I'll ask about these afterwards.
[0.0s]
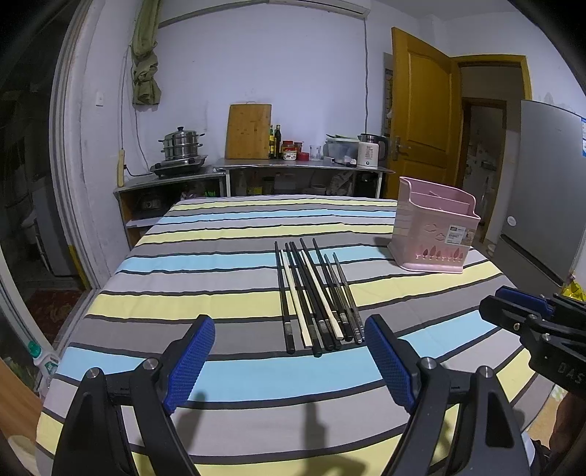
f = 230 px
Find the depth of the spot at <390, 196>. Its depth is about 5.2 ft.
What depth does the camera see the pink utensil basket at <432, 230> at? The pink utensil basket at <432, 230> sits about 1.0 ft away.
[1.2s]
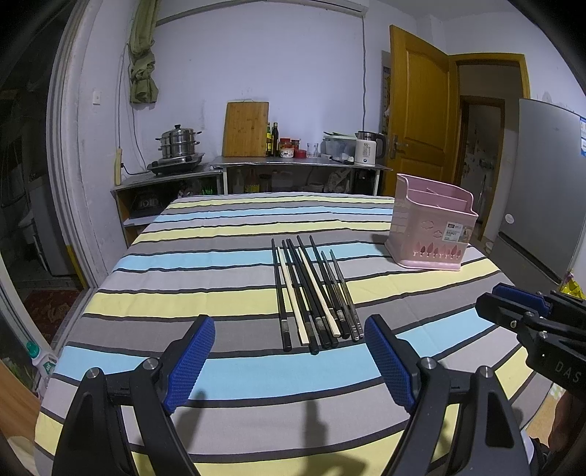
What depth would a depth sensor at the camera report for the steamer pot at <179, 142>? Its depth is about 3.8 ft.
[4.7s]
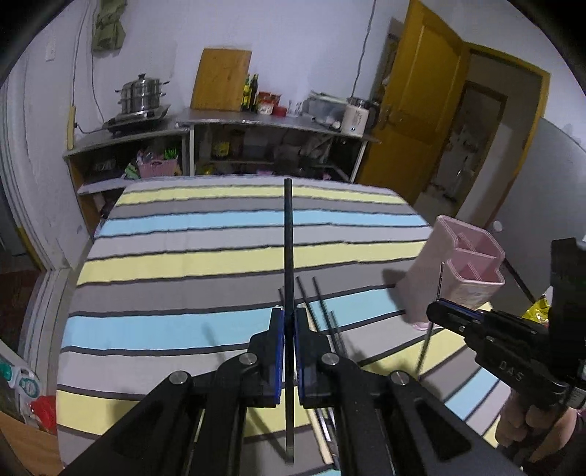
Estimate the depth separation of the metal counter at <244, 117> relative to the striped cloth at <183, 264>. It's 2.5 ft farther away.
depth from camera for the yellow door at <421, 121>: About 4.2 ft.
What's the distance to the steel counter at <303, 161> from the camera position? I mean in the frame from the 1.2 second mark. Depth: 4.4 ft.
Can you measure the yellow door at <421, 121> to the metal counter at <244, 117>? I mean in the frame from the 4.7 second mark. I'd say 4.3 ft.
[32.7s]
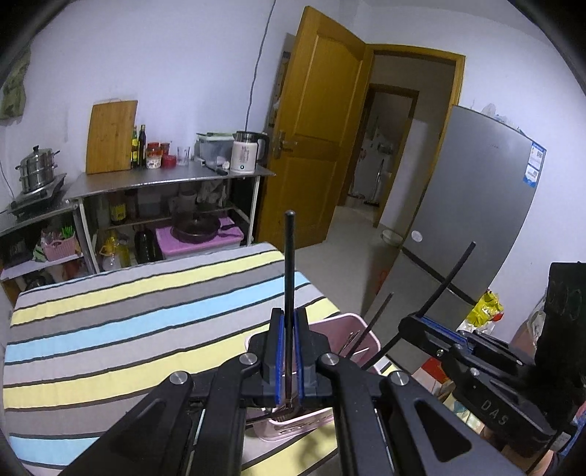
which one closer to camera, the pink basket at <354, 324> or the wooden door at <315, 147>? It looks like the pink basket is nearer.
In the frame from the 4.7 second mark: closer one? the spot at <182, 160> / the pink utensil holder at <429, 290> I'd say the pink utensil holder at <429, 290>.
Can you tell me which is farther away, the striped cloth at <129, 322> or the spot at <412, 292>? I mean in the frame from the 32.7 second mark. the spot at <412, 292>
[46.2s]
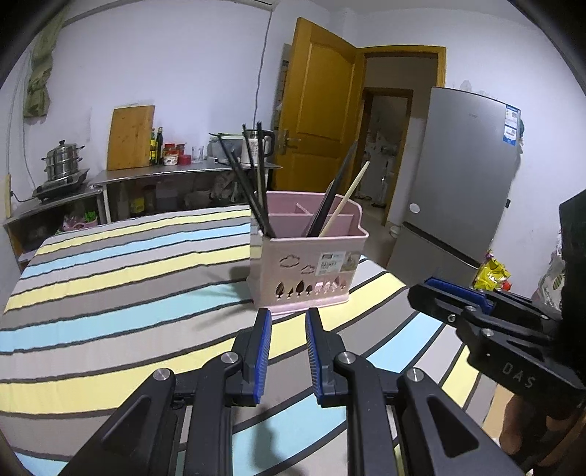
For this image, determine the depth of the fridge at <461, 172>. Depth: 2.5 ft.
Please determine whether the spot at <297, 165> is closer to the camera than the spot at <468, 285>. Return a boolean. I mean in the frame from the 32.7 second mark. false
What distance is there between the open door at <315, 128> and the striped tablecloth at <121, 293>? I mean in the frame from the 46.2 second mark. I'd say 5.6 ft.
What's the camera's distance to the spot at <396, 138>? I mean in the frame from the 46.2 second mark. I'd estimate 10.4 ft.
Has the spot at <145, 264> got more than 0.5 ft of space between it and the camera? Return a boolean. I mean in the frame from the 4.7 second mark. true
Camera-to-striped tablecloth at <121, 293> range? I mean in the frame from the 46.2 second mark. 0.9 ft or so.
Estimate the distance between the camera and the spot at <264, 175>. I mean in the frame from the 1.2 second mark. Maybe 5.1 ft.
